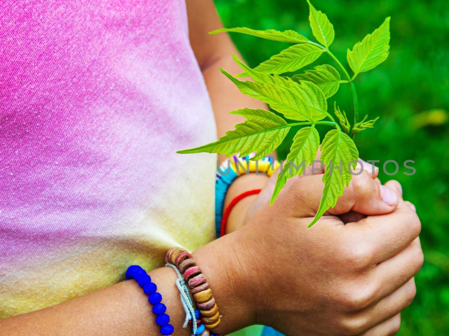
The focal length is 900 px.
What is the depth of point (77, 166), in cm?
47.3
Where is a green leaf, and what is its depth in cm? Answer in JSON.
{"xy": [250, 136], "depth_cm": 40.7}
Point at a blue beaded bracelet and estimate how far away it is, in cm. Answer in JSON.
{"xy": [152, 297], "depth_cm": 47.9}
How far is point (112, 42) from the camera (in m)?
0.480
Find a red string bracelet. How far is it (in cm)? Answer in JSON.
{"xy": [231, 207], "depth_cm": 56.3}
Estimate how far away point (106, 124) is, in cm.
47.9
